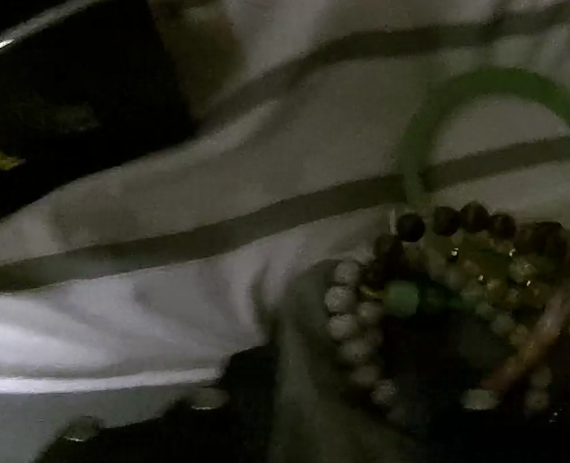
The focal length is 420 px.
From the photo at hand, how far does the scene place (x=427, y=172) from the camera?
12.8cm

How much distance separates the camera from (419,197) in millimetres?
125

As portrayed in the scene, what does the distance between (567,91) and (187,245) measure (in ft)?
0.459

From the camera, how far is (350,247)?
11.8 cm

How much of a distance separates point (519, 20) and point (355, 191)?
8.8 cm

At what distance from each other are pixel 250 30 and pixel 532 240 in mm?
111

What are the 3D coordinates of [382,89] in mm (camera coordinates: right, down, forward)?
(31, -46, 128)

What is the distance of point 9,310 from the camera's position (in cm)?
10.7

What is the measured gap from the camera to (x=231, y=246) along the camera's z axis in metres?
0.118

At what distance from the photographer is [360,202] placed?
0.403ft

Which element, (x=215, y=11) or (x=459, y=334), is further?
(x=215, y=11)

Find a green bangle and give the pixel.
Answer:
(500, 148)

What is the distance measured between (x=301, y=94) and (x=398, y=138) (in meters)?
0.034

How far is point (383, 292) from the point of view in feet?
0.365

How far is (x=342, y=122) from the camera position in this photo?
0.414ft

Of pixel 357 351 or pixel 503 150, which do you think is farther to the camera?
pixel 503 150

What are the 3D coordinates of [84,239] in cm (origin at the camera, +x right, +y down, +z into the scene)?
(-6.0, 0.2, 11.6)
